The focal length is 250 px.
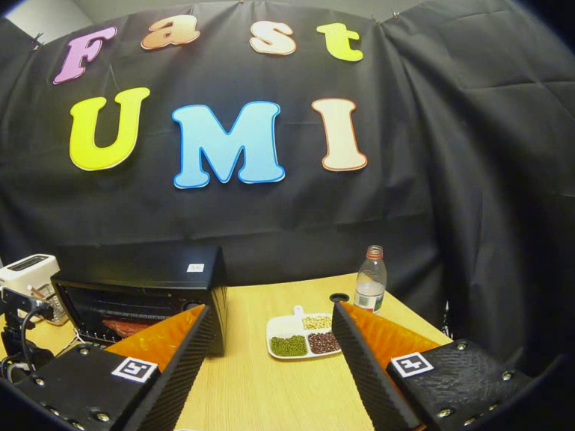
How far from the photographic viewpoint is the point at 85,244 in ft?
1.926

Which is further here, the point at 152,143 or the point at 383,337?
the point at 152,143

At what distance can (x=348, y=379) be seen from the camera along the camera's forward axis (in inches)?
11.79

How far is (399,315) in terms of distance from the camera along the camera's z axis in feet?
1.570

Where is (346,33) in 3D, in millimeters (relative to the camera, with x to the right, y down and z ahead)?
(289, -909, 739)

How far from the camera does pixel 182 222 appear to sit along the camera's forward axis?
65.2 centimetres

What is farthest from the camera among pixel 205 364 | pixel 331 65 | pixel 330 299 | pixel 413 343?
pixel 331 65

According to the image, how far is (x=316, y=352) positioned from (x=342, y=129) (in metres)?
0.708

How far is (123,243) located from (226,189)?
1.298 feet

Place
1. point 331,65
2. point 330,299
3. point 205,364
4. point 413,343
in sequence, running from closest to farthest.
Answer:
1. point 413,343
2. point 205,364
3. point 330,299
4. point 331,65

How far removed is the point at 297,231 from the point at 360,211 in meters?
0.219

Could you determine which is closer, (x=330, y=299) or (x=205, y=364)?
(x=205, y=364)

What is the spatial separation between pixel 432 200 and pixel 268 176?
615 mm

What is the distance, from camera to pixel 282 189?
70.1 cm

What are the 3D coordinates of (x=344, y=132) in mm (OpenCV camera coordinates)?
(190, -305, 727)

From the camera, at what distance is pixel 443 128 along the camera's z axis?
27.20 inches

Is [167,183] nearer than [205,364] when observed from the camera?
No

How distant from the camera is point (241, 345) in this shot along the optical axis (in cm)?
40.3

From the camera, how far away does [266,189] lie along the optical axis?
0.693 metres

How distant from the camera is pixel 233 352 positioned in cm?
38.1

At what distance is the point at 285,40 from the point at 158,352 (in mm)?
1016

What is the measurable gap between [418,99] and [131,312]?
1155mm

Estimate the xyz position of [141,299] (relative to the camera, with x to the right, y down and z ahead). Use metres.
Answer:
(-0.233, 0.158, 0.315)
